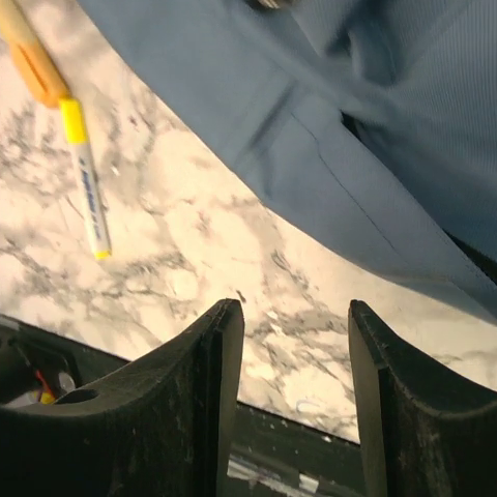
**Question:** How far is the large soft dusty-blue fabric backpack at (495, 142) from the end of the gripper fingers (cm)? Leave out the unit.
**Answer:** 9.1

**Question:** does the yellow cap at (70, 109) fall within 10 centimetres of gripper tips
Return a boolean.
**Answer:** false

